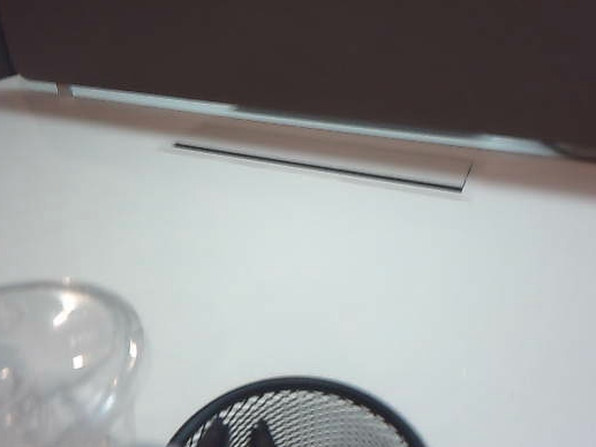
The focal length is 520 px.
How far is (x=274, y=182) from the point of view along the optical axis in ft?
1.954

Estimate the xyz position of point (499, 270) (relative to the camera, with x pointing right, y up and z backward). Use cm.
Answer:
(16.8, -3.9, -44.0)

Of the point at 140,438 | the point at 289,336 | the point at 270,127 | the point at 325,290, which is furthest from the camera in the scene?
the point at 270,127

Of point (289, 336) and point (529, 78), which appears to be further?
point (529, 78)

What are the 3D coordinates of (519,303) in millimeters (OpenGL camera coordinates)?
(168, -61, -400)

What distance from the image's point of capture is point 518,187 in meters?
0.580

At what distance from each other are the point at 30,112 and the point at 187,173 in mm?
380

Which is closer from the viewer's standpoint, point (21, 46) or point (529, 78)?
point (529, 78)

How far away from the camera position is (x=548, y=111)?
62.7cm

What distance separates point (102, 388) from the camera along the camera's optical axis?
1.056 feet

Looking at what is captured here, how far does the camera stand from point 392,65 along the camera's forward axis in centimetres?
66.9

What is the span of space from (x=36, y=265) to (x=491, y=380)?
372 millimetres

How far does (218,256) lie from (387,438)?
0.297 m

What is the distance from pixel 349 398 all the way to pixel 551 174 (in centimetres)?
50.8

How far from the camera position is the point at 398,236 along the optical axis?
48.9 centimetres

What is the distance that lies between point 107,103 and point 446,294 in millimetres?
683

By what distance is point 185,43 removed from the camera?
2.521ft

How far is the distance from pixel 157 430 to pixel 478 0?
0.550m

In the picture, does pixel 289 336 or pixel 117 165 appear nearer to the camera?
pixel 289 336

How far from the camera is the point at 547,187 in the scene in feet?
1.901

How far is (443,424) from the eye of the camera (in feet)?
0.987

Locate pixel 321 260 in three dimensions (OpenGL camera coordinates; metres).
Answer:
(0.020, -0.032, -0.452)

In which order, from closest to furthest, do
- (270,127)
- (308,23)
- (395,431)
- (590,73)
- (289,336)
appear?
1. (395,431)
2. (289,336)
3. (590,73)
4. (308,23)
5. (270,127)
